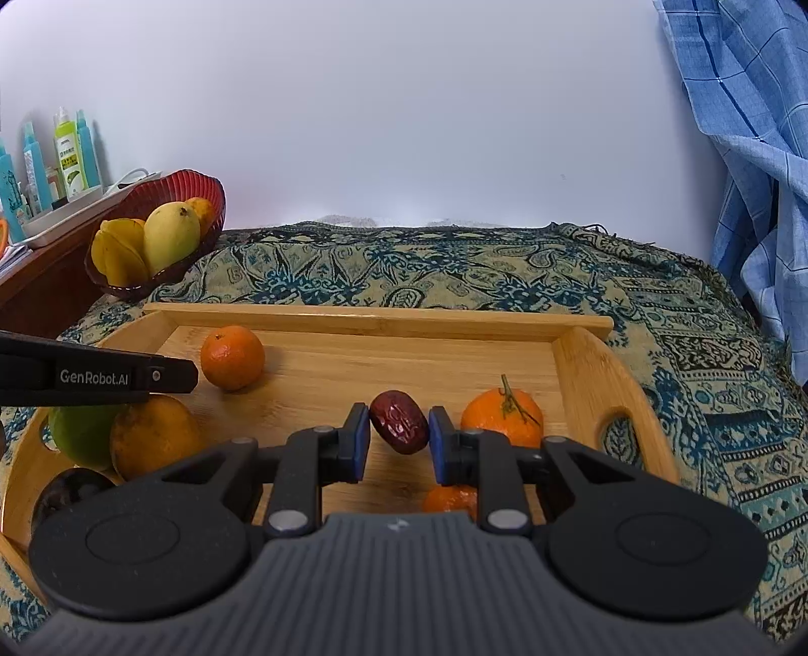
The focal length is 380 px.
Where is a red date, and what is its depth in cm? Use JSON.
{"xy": [397, 418], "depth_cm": 14.0}
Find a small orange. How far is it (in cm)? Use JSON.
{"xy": [231, 356], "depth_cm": 20.6}
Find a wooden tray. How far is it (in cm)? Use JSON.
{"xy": [332, 358], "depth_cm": 23.9}
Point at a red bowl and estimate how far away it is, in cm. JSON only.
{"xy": [181, 185], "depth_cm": 46.2}
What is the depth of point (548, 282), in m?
0.328
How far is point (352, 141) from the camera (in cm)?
51.2
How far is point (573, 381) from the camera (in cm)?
19.8
